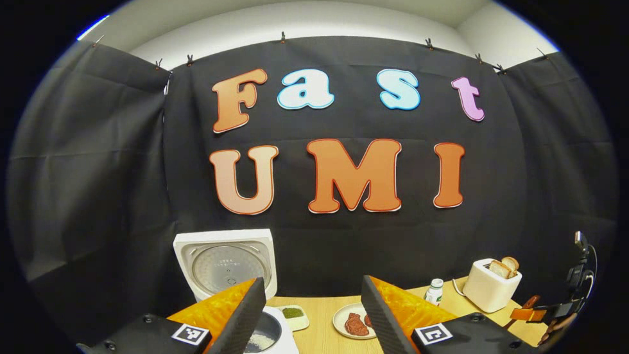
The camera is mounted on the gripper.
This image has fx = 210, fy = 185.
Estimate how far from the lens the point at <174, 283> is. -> 28.1 in
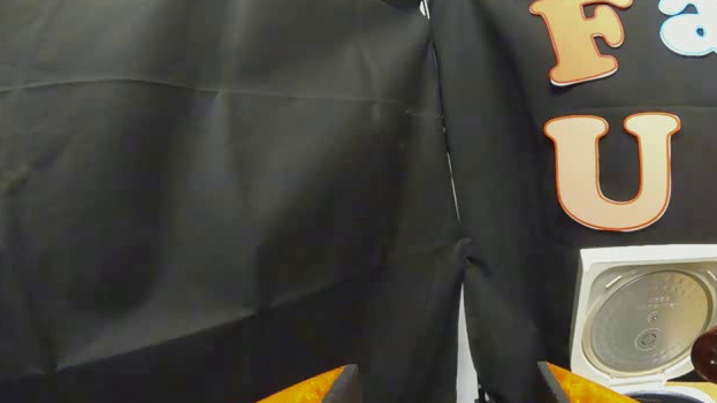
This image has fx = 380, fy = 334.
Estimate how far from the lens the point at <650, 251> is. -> 13.2 in
